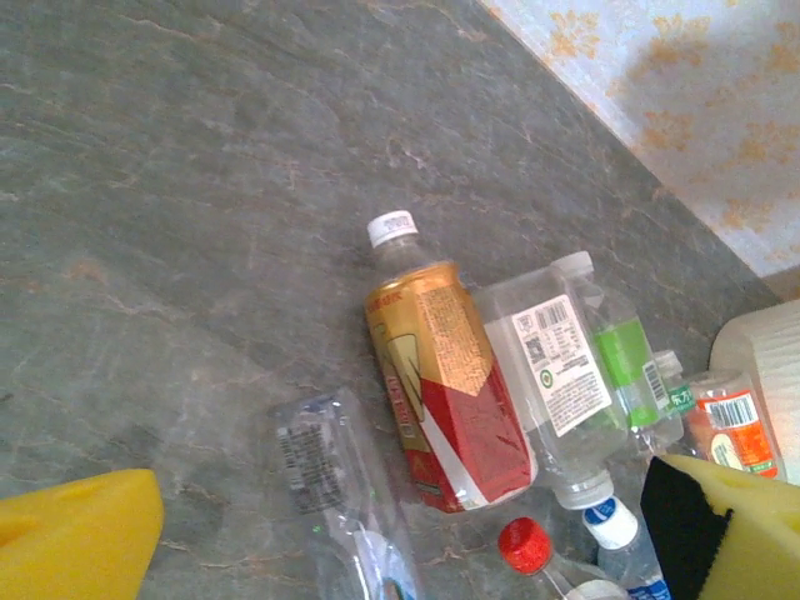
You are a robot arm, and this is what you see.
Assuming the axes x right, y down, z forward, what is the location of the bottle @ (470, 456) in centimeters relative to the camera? [4.2, 8.5, 26.9]
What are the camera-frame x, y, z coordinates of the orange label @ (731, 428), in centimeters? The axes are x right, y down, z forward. [28.5, 10.7, 41.0]
